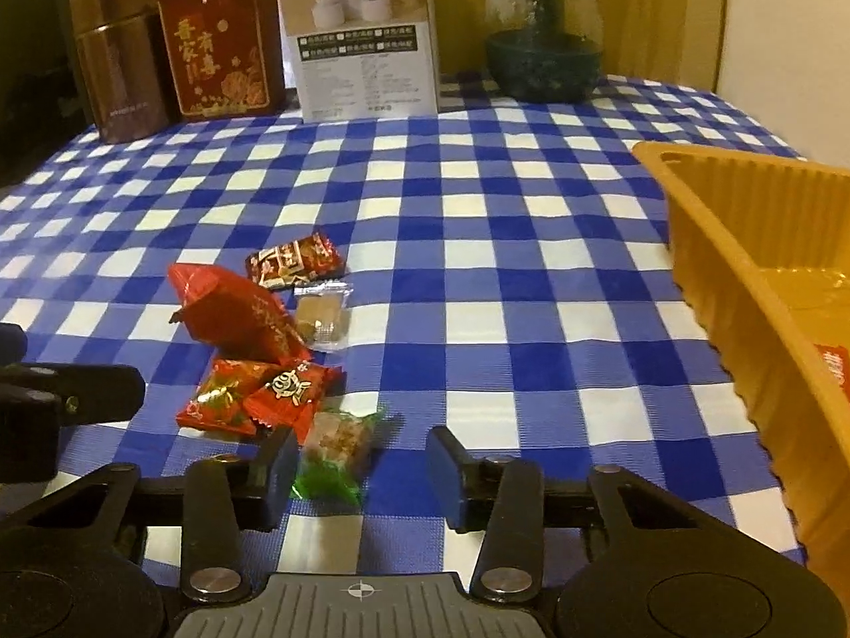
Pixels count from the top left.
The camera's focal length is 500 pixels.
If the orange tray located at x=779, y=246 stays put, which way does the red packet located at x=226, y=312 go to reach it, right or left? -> right
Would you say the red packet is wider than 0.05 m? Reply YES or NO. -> NO
